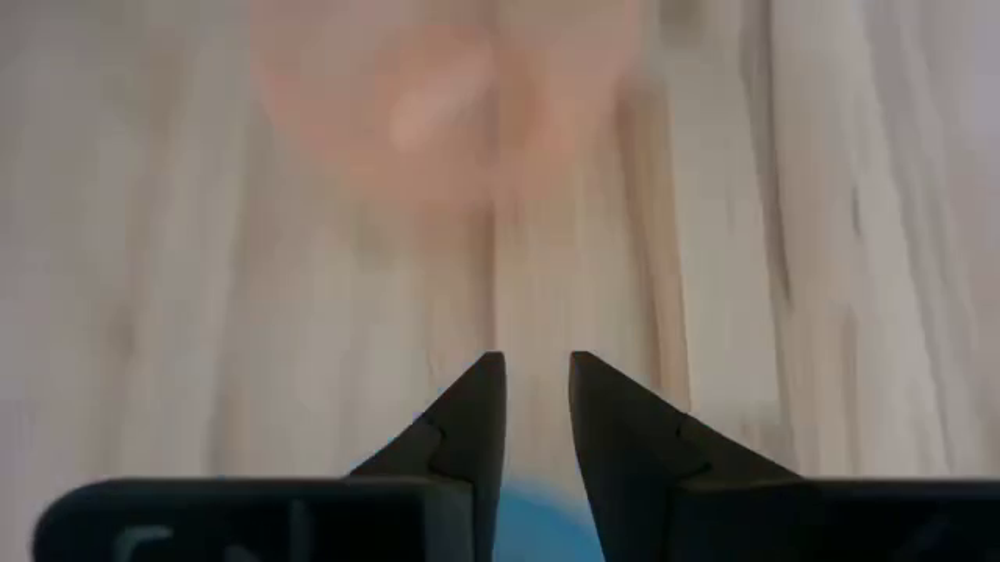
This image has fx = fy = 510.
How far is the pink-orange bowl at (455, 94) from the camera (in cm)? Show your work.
True size ≈ 20.4 cm
Opposite edges: (266, 109), (613, 109)
Size in pixels = 613 - 266 = 347 px
Depth = focal length × true size / size in pixels = 510 × 20.4 / 347 = 30.0 cm
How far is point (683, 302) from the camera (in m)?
0.259
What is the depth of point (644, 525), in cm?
6.9
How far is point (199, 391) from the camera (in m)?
0.257
